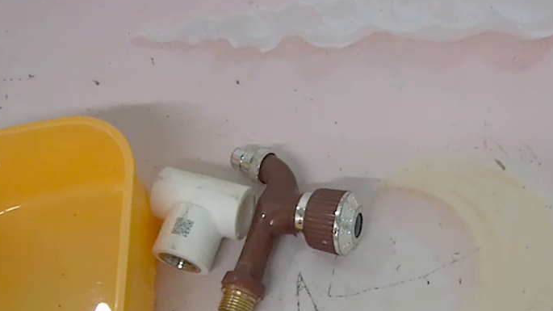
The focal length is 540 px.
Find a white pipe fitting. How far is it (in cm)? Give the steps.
Location: (204, 207)
Opposite edges: (187, 270), (207, 176)
Size in pixels = √((207 - 187)² + (270 - 176)²) = 96 px
Real size ≈ 5.7 cm
Depth = focal length × real size / size in pixels = 540 × 5.7 / 96 = 32.1 cm
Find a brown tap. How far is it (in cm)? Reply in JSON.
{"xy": [323, 214], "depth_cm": 33.0}
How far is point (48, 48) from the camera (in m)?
0.47
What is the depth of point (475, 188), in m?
0.37
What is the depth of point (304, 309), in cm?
34.6
